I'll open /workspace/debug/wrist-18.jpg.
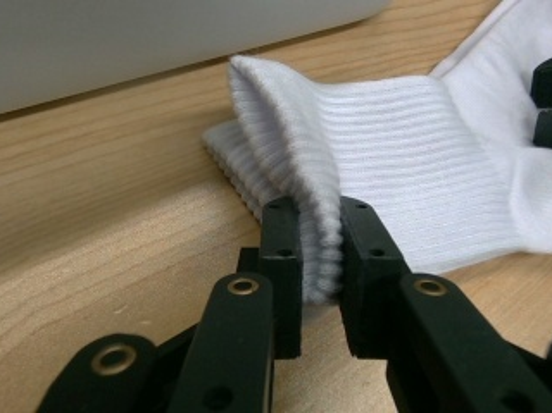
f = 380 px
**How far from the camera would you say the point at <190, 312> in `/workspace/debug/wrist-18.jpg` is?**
Close to 143 mm.

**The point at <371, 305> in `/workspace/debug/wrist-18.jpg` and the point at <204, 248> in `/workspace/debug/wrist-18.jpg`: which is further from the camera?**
The point at <204, 248> in `/workspace/debug/wrist-18.jpg`, I'd say.

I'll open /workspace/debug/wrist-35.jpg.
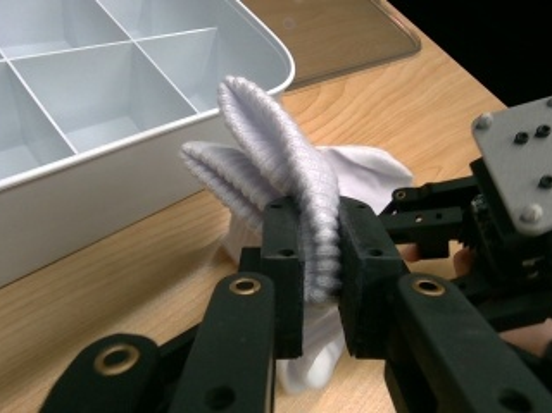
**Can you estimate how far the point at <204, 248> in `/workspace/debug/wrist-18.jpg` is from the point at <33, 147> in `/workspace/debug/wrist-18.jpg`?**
Roughly 79 mm in a straight line.

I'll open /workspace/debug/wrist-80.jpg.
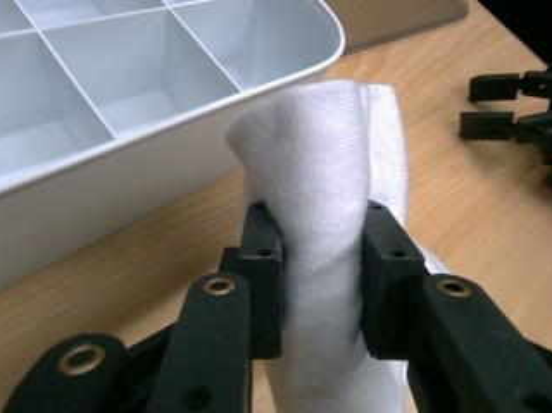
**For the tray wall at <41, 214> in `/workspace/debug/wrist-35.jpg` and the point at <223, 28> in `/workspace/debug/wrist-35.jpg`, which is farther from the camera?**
The point at <223, 28> in `/workspace/debug/wrist-35.jpg`, it's more distant.

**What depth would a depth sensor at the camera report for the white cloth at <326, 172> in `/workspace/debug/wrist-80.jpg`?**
It's about 87 mm away.

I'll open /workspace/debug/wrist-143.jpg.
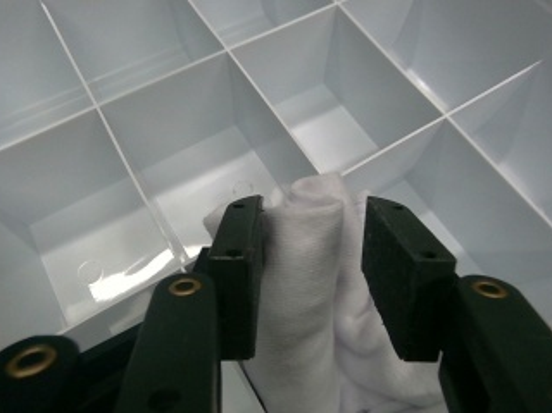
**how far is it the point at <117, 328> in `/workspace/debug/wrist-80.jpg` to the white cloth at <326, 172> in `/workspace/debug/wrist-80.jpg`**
I get 170 mm.

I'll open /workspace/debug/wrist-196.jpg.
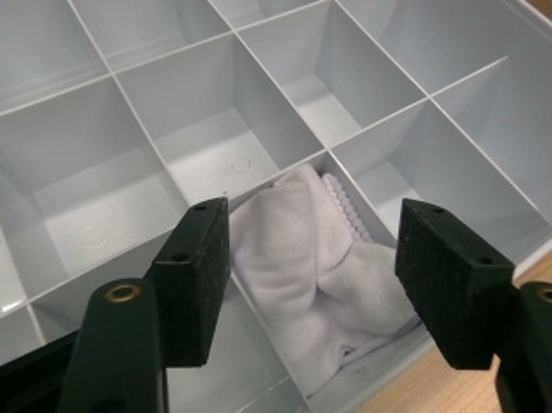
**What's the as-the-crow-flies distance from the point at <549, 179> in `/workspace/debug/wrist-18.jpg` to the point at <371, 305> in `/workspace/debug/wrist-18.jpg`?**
I get 182 mm.

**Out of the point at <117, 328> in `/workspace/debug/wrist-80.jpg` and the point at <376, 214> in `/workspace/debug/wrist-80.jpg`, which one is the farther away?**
the point at <117, 328> in `/workspace/debug/wrist-80.jpg`

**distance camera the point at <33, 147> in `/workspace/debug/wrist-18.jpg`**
I'd say 149 mm.

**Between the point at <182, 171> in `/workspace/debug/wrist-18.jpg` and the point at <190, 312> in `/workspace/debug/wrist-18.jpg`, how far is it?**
Around 62 mm, point to point.

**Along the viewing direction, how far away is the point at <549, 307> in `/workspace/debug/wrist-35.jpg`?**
Roughly 182 mm.

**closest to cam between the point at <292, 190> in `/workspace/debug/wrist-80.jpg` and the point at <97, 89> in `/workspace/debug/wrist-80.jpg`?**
It's the point at <292, 190> in `/workspace/debug/wrist-80.jpg`.

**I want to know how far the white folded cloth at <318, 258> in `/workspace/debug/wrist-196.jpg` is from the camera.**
About 217 mm from the camera.

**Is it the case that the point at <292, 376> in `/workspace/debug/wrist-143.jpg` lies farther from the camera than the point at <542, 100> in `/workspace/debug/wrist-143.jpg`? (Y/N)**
N

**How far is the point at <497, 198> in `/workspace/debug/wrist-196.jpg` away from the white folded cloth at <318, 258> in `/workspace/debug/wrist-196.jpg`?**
Best guess: 130 mm.

